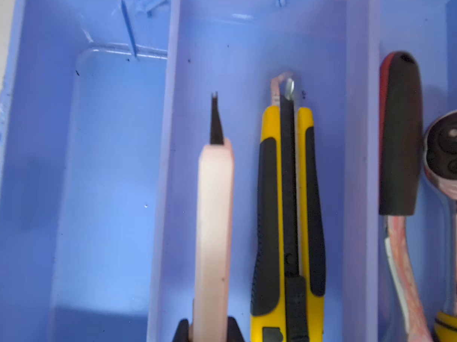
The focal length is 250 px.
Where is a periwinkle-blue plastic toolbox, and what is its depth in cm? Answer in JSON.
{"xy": [127, 45], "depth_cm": 21.5}
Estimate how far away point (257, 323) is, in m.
0.131
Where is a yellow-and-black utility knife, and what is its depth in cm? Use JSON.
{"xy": [289, 272], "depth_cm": 13.6}
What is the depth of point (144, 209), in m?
0.215
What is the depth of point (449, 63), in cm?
12.9
